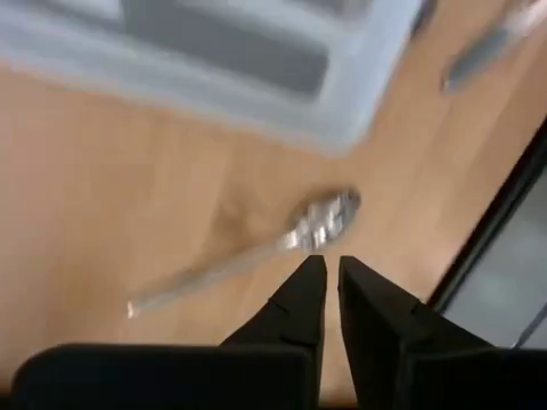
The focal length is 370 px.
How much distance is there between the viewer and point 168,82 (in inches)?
8.64

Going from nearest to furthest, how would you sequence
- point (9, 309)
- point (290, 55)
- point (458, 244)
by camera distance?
point (290, 55) → point (9, 309) → point (458, 244)

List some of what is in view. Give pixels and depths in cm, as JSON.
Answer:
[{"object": "spoon", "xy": [283, 242], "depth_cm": 29.1}]

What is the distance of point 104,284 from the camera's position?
273 millimetres

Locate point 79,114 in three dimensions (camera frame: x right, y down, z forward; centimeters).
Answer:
(-11.4, -5.3, 21.9)

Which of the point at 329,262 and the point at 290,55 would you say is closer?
the point at 290,55

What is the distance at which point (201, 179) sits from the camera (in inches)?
9.97

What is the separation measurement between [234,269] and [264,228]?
4.3 cm

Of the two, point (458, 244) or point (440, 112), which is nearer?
point (440, 112)

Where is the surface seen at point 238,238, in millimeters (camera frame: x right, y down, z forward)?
(-26, 26, 281)

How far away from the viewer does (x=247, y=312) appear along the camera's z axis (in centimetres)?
31.6

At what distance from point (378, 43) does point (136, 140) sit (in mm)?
156

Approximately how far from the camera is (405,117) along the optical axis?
10.48 inches

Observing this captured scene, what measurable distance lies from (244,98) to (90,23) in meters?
0.091

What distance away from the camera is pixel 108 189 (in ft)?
0.795

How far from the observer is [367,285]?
82 millimetres

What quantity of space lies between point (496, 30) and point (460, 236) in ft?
0.570

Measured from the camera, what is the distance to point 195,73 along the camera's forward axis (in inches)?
8.64
